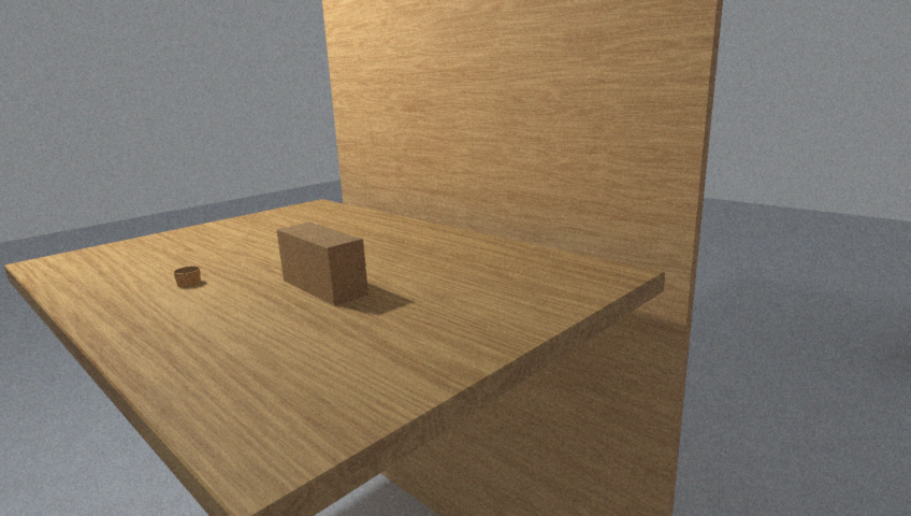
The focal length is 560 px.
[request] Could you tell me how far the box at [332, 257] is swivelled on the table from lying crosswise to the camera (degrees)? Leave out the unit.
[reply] 47
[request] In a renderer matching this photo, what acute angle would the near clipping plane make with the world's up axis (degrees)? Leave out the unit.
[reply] 18
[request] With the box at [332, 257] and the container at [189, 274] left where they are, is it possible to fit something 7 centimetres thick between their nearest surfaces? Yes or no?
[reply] yes
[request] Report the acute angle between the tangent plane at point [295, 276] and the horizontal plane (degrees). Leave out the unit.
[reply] 90
